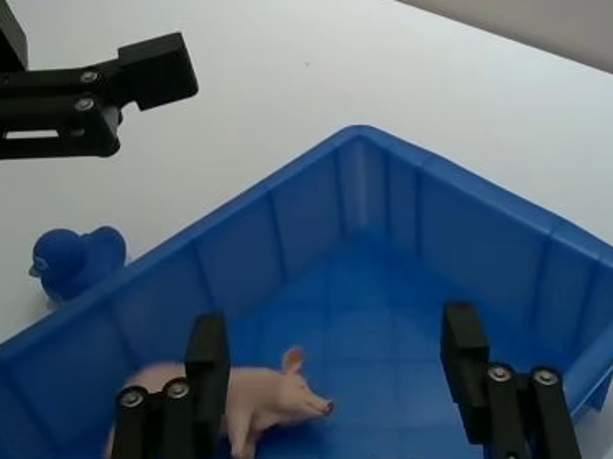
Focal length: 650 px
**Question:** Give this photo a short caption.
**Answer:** Robot gripper over a toy pig

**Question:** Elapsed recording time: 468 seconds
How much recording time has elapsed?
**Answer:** 468 seconds

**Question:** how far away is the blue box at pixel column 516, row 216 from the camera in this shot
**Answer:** Around 296 millimeters.

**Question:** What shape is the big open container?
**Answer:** It is rectangular, with raised sides and slightly rounded corners.

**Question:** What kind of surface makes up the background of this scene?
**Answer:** A plain white surface

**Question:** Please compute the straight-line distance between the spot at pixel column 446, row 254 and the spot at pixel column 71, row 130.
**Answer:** Approximately 224 millimeters.

